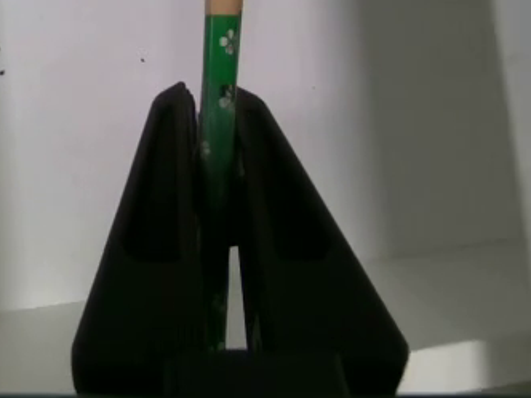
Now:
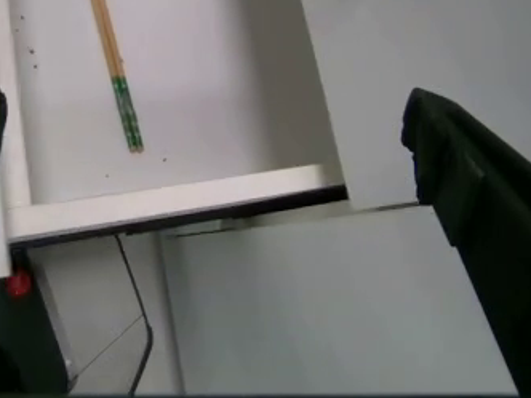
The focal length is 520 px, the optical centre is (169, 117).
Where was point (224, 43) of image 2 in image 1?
[315, 27]
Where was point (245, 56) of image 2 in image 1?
[350, 49]
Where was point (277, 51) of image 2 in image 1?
[406, 39]
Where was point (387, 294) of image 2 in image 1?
out of view
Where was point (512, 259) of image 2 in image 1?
on the gripper
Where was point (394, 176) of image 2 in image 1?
out of view
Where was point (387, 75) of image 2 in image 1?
out of view
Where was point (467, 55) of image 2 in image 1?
out of view
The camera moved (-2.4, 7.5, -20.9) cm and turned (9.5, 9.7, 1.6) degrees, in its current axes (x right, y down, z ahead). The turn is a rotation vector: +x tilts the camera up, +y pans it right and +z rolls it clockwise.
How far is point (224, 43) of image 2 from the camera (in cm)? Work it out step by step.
Same point in image 1: (315, 27)
Lens distortion: small
Corrected for the turn = (315, 27) rotated by (-9.5, -9.7, -1.6) degrees = (221, 113)
Parallax in y = 113 - 43 = 70 px
Pixels from centre = 113 - 117 = -4 px
Depth = (focal length * move down - pixels from centre * move ahead) / parallax = (520 * 7.5 - (-4) * (-20.9)) / 70 = (3900 - 83.6) / 70 = 3816.4 / 70 = 54.5 cm
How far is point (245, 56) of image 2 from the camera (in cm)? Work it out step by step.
Same point in image 1: (350, 49)
Lens distortion: small
Corrected for the turn = (350, 49) rotated by (-9.5, -9.7, -1.6) degrees = (254, 133)
Parallax in y = 133 - 56 = 77 px
Pixels from centre = 133 - 117 = 16 px
Depth = (focal length * move down - pixels from centre * move ahead) / parallax = (520 * 7.5 - 16 * (-20.9)) / 77 = (3900 - (-334.4)) / 77 = 4234.4 / 77 = 55.0 cm
